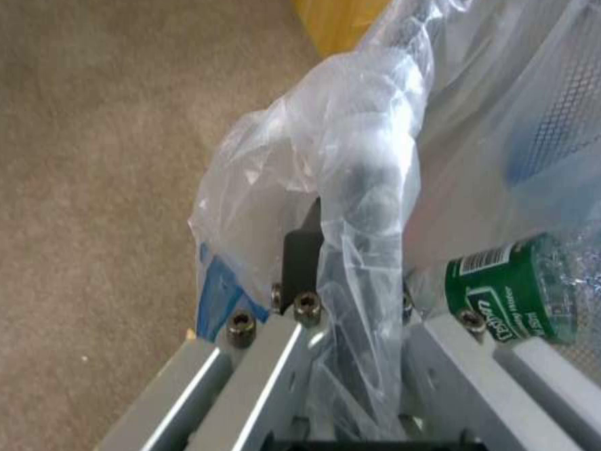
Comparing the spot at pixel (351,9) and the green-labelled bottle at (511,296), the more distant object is the spot at pixel (351,9).
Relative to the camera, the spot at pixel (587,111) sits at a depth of 17 centimeters.
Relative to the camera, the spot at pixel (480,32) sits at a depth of 16 centimeters.
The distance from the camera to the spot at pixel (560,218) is 19 centimeters.
